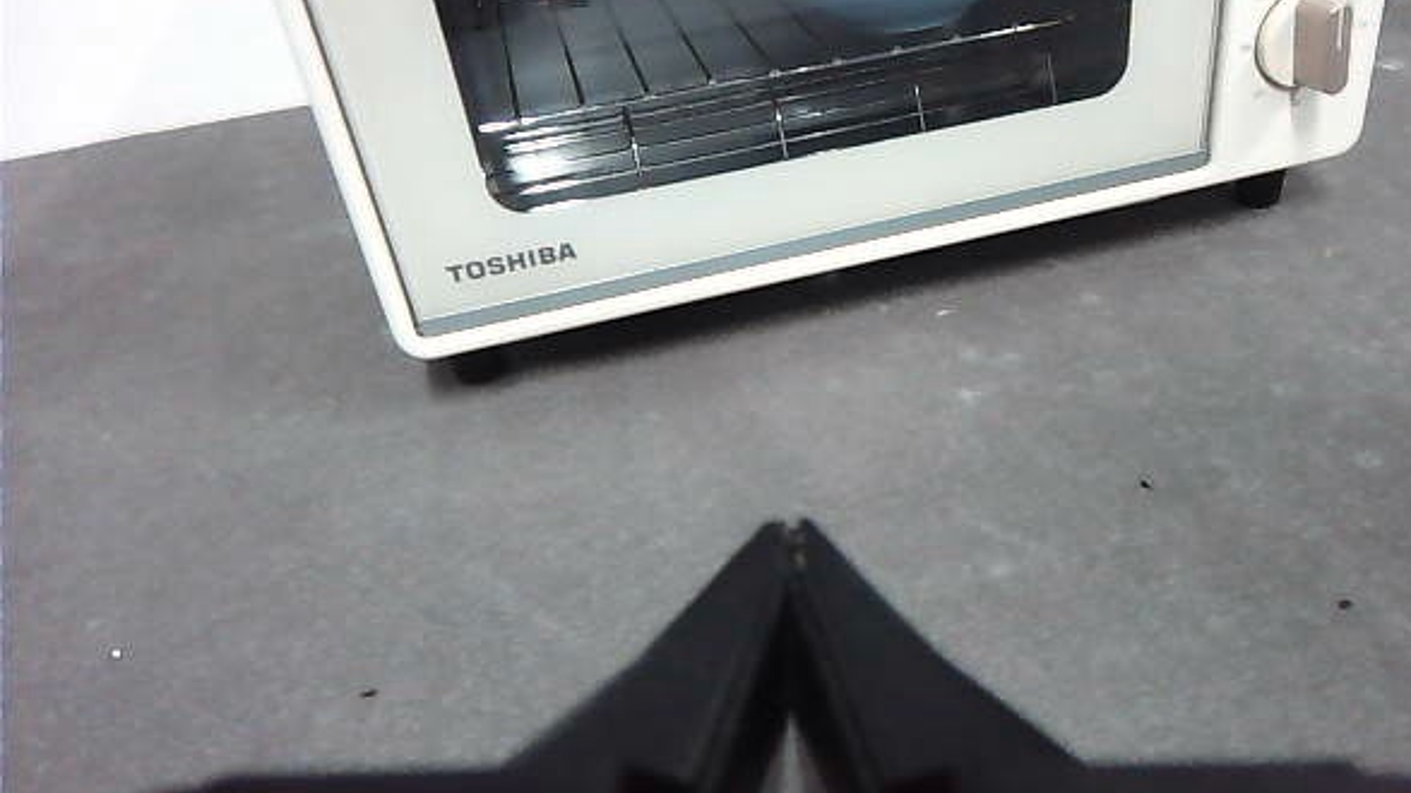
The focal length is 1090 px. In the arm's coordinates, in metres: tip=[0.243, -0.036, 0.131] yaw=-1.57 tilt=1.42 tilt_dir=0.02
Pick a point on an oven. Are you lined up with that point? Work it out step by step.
Oven: at (796, 20)
Spot straight below the gripper: below the picture
Error right in the picture: about 0.002 m
Error up in the picture: about 0.261 m
Picture right, in the arm's axes = (cos(yaw), sin(yaw)) = (cos(-1.57), sin(-1.57)) = (0.001, -1.000)
Picture up, in the arm's axes = (-sin(yaw), cos(yaw)) = (1.000, 0.001)
Move = error right * picture right + error up * picture up = 0.002 * (0.001, -1.000) + 0.261 * (1.000, 0.001) = (0.261, -0.002) m
Target = tip + move = (0.243, -0.036) + (0.261, -0.002) = (0.504, -0.038) m
Length of the move = sqrt(0.261^2 + (-0.002)^2) = 0.261 m
Lined up (within 0.02 m)? 0.261 >= 0.02, so no
